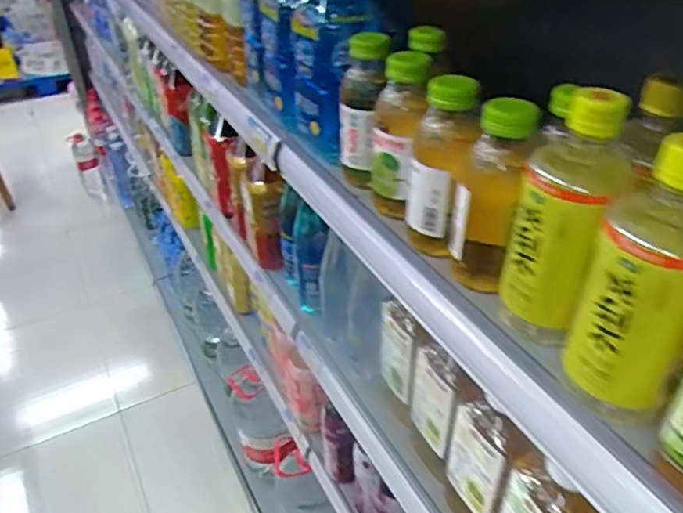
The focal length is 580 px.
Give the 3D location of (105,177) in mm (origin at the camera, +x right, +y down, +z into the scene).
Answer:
(-1092, -366, 2754)

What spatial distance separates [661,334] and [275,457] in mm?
1138

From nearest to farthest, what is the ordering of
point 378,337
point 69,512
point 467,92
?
point 467,92
point 378,337
point 69,512

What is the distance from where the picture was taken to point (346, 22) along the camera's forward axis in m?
0.561

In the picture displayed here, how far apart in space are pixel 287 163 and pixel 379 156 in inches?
7.78

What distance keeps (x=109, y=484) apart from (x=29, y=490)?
0.743 ft

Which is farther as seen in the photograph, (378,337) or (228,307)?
(228,307)

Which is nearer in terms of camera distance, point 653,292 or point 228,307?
point 653,292

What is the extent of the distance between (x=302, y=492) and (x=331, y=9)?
3.881 feet

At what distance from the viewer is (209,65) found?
90.2 centimetres

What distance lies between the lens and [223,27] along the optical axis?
815 mm

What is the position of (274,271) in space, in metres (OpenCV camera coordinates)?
(-0.111, 0.025, 0.975)

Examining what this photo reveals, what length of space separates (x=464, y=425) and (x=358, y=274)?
24.3cm

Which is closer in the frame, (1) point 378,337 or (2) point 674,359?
(2) point 674,359

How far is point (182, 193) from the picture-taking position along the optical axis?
1.544 m

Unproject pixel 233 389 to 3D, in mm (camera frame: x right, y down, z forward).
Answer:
(-252, 311, 1375)

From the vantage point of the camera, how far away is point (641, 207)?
0.326 metres

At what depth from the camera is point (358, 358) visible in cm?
76.4

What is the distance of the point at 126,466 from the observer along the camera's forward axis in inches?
69.83

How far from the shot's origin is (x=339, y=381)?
32.23 inches

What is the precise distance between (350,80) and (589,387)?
13.55 inches

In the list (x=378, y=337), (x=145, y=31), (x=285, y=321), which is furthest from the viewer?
(x=145, y=31)

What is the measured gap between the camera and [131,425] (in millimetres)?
1817
